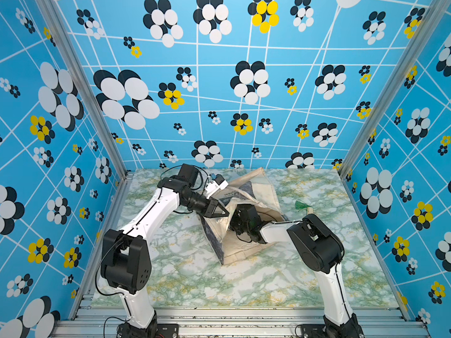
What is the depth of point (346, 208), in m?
1.08
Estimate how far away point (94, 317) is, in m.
0.82
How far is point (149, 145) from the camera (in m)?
1.14
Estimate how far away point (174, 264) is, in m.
0.91
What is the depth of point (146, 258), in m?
0.50
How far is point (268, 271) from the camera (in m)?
0.90
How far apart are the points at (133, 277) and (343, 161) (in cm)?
115.6
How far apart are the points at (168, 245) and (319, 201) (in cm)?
73.6
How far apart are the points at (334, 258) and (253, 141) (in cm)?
70.0
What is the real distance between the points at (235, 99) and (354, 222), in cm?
75.6
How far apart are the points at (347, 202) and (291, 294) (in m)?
0.56
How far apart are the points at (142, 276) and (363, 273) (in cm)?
83.1
